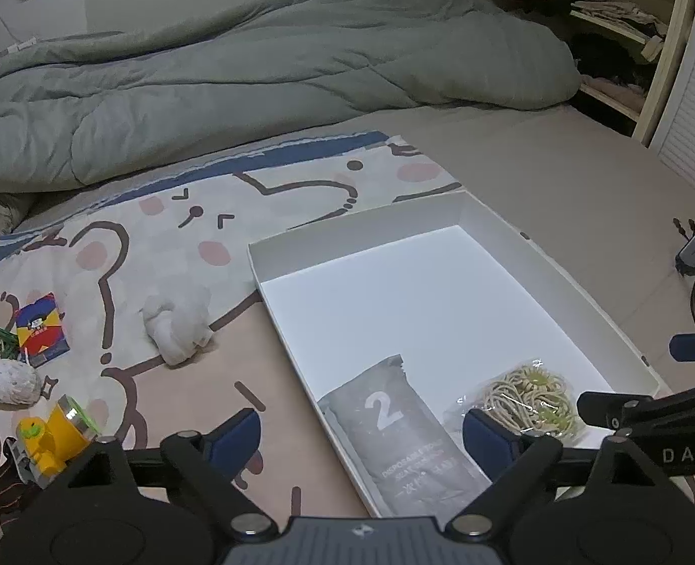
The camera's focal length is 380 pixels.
Estimate the camera's range to the rolled white cloth near [177, 327]. (in meters) A rough figure will do.
0.30 m.
Estimate the camera's range to the spot at [175, 50]. (in meters) A rough figure will do.
0.66 m.
Estimate the camera's range to the yellow toy near [54, 438]. (in meters) A rough figure will do.
0.21 m.
